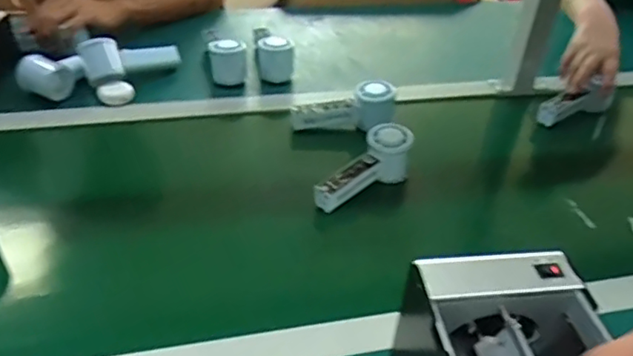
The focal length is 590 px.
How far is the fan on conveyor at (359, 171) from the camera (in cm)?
74.2
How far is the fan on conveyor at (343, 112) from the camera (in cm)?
86.0
